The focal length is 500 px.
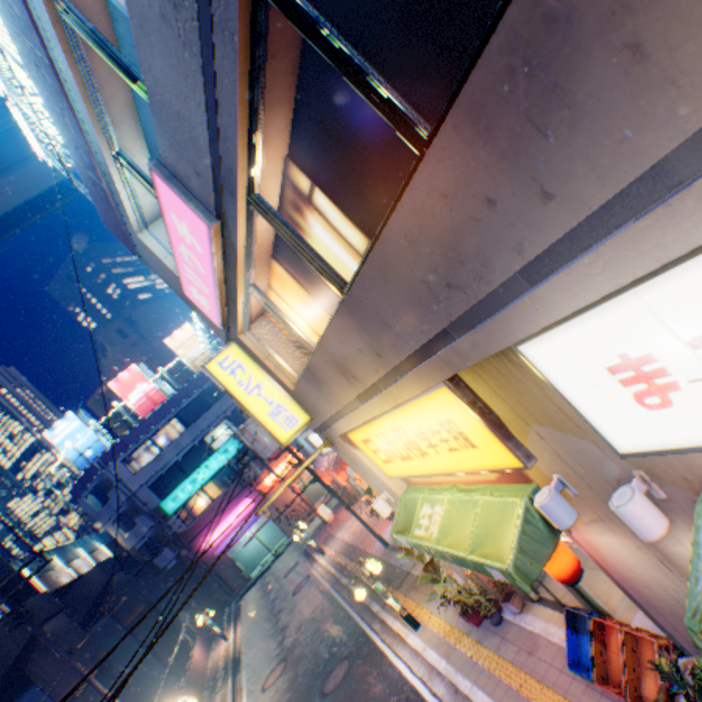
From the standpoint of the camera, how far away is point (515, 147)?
254 centimetres

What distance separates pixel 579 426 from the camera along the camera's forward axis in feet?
14.5

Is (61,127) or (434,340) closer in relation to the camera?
(434,340)

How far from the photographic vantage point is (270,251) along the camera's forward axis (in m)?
8.00

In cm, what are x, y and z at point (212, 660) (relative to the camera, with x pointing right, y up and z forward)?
(-785, -1808, 3057)

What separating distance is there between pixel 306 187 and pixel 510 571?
5.01 metres

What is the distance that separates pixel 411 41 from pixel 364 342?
3.35 metres

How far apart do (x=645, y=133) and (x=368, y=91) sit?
184 cm

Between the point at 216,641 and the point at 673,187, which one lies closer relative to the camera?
the point at 673,187

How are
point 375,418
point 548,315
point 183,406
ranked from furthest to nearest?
point 183,406
point 375,418
point 548,315

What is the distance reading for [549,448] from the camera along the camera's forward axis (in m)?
5.12

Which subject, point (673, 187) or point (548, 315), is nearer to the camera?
point (673, 187)

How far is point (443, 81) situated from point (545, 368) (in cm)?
228

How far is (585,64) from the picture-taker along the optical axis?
6.54ft

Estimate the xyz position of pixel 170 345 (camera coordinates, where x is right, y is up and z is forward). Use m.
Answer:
(-16.18, 0.53, 48.10)

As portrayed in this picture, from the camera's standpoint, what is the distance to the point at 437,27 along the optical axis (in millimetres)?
3160

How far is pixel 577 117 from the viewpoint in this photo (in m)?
2.17

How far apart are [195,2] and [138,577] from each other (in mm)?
79791

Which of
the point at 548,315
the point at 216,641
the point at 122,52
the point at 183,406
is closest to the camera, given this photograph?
the point at 548,315

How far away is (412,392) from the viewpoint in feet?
19.8

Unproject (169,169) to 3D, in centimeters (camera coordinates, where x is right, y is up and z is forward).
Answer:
(-230, 235, 673)

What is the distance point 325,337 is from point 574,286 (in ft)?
14.5

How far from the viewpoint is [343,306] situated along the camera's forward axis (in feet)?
18.8
